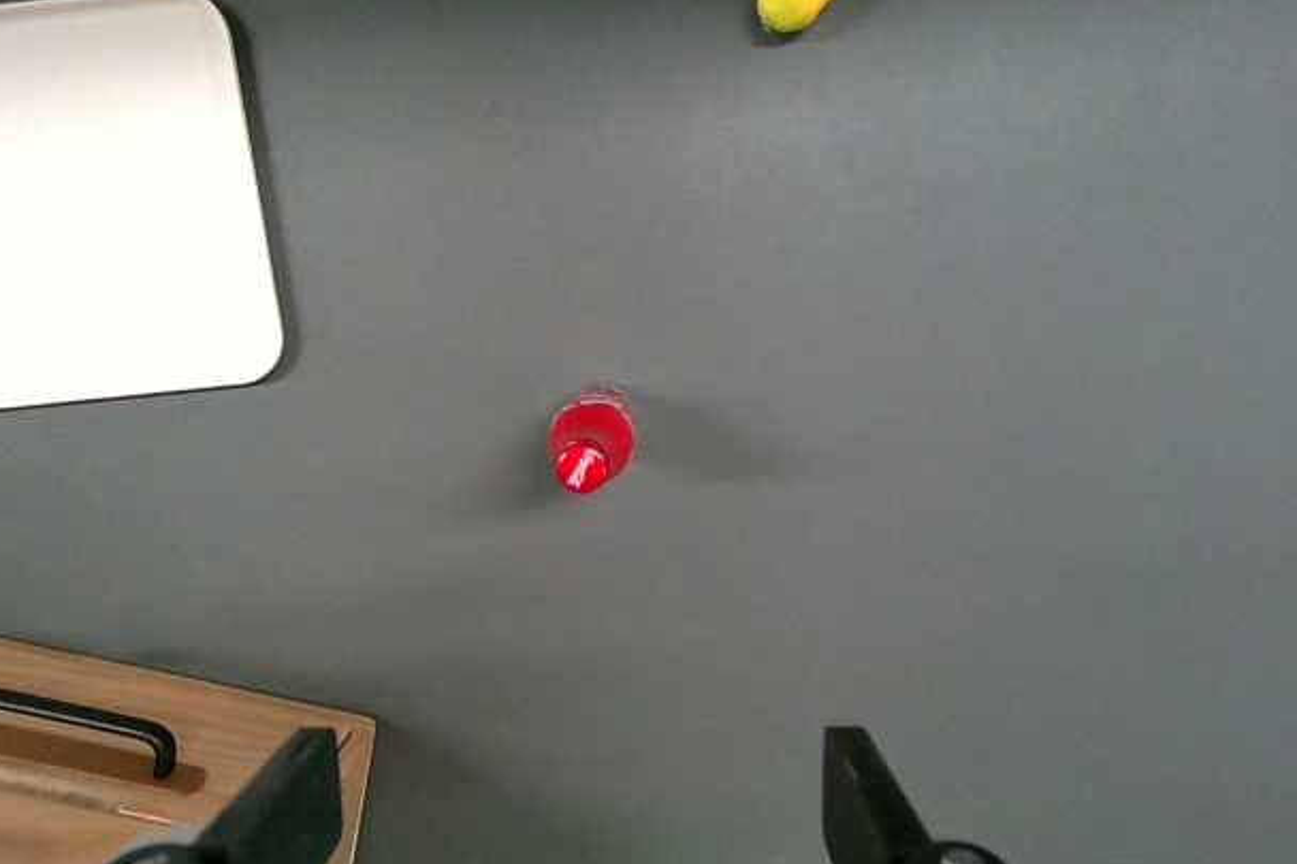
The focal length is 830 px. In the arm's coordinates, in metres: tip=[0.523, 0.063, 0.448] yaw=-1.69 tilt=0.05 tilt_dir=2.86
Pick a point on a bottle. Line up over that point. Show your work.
Bottle: pixel (594, 436)
Spot straight below the gripper: (613, 454)
Error right in the picture ~ -0.011 m
Error up in the picture ~ 0.011 m
Picture right, in the arm's axes = (cos(yaw), sin(yaw)) = (cos(-1.69), sin(-1.69)) = (-0.119, -0.993)
Picture up, in the arm's axes = (-sin(yaw), cos(yaw)) = (0.993, -0.119)
Move = error right * picture right + error up * picture up = -0.011 * (-0.119, -0.993) + 0.011 * (0.993, -0.119) = (0.012, 0.010) m
Goal = tip + move = (0.523, 0.063) + (0.012, 0.010) = (0.535, 0.073) m
Length of the move = sqrt(0.012**2 + 0.010**2) = 0.016 m
Already lined up (within 0.02 m)? 0.016 < 0.02, so yes
